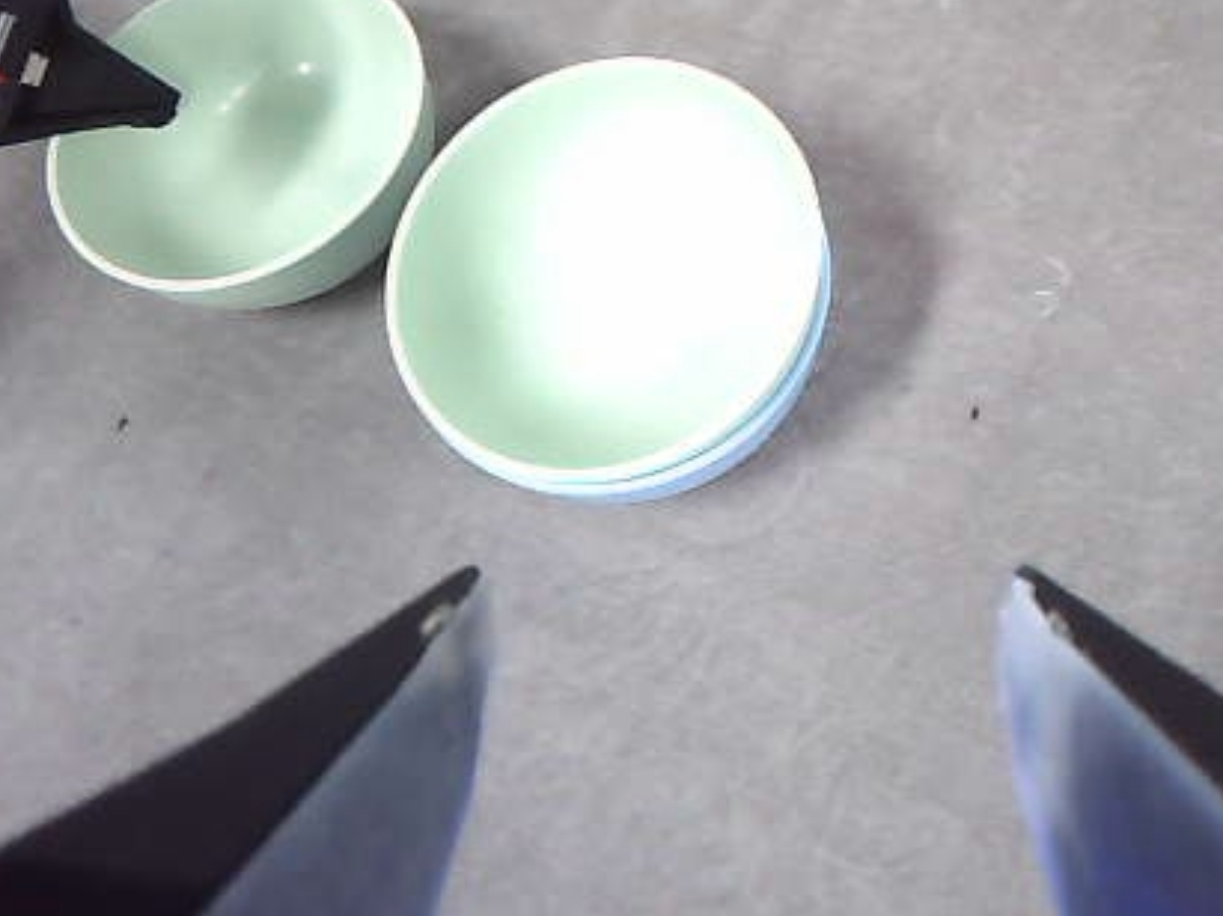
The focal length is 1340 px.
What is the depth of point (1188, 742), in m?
0.095
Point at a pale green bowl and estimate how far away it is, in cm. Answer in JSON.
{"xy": [611, 251], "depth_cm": 46.1}
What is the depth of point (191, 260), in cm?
47.7
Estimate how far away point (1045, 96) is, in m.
0.473
